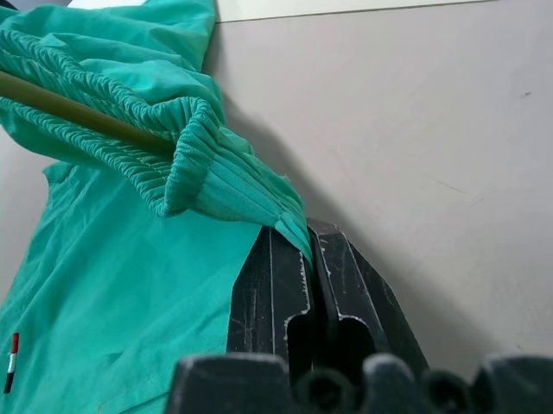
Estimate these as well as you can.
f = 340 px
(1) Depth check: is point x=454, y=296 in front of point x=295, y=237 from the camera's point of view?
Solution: no
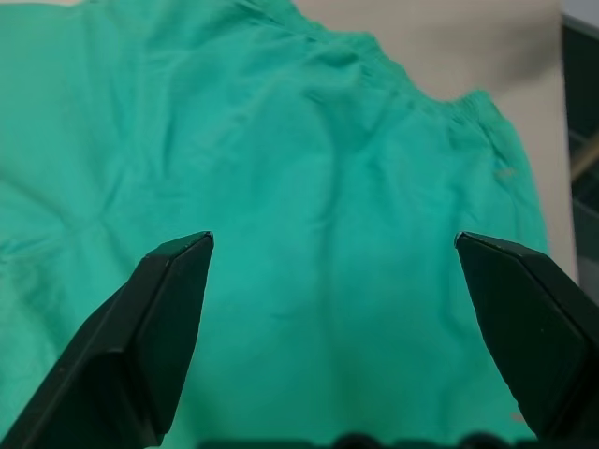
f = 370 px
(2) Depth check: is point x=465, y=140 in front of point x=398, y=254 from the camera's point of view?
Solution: no
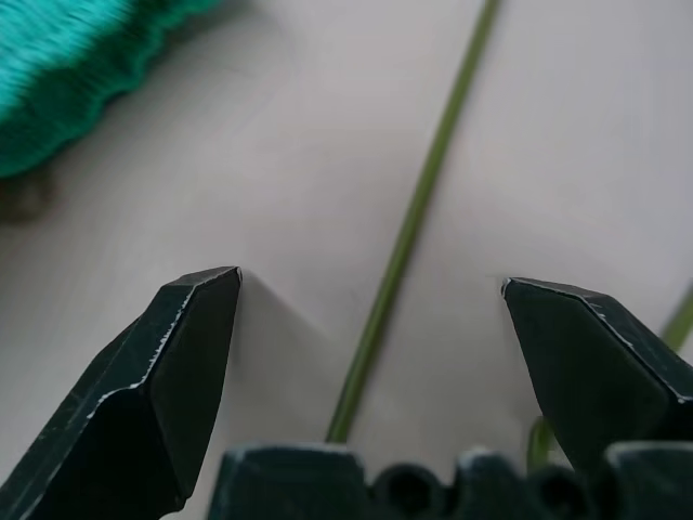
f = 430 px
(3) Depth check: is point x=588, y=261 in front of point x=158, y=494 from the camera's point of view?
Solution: no
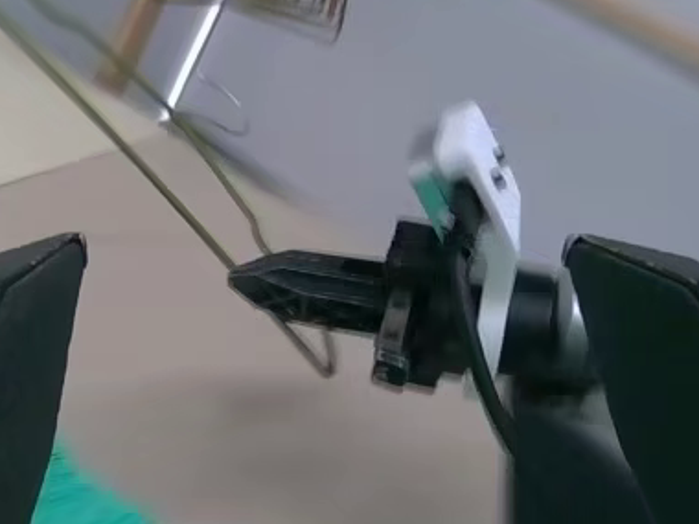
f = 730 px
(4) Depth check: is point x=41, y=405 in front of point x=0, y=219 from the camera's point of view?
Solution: yes
